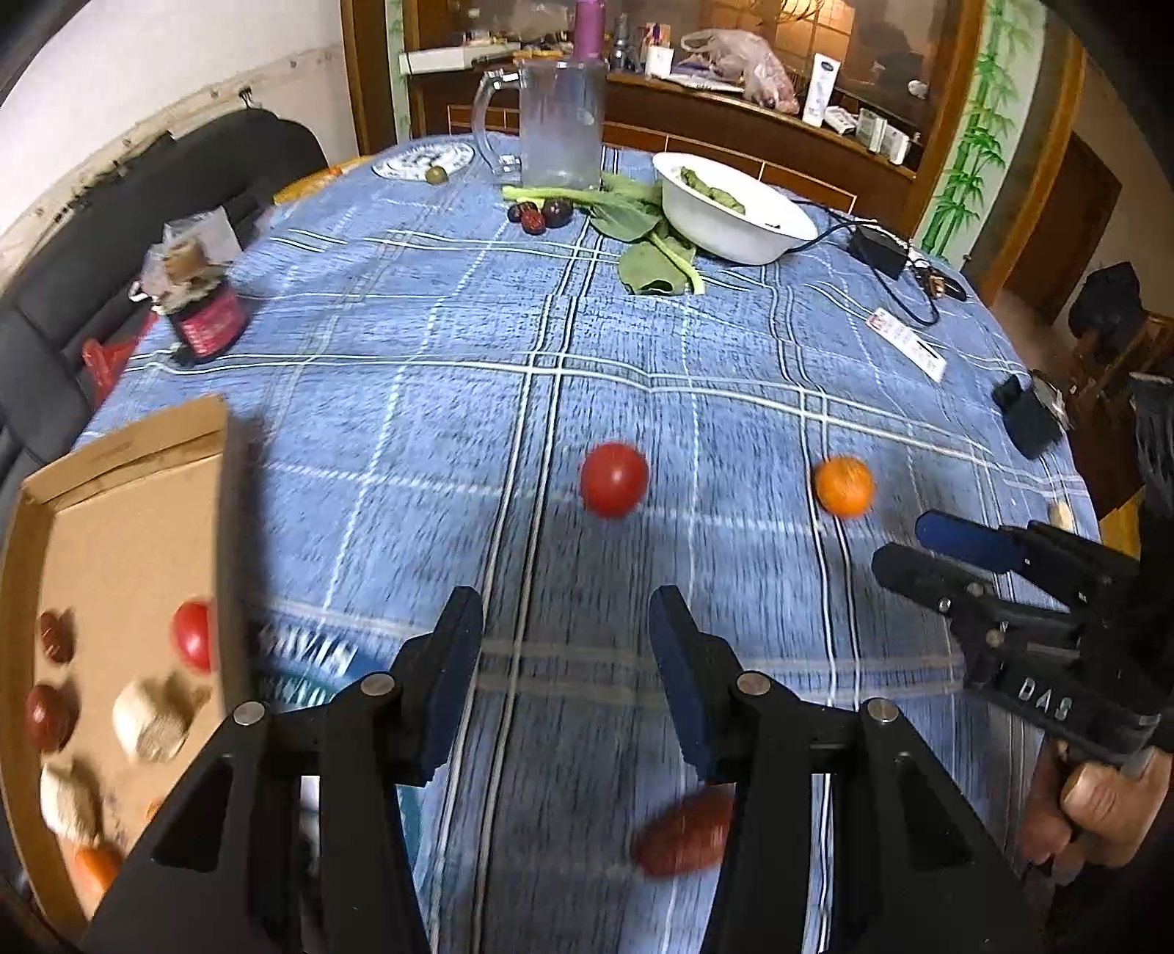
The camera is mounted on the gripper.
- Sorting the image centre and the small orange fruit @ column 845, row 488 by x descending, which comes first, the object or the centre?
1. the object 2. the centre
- 1
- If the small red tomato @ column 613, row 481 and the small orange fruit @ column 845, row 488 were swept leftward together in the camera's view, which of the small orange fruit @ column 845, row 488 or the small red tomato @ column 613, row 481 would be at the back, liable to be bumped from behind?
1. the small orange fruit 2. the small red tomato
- 1
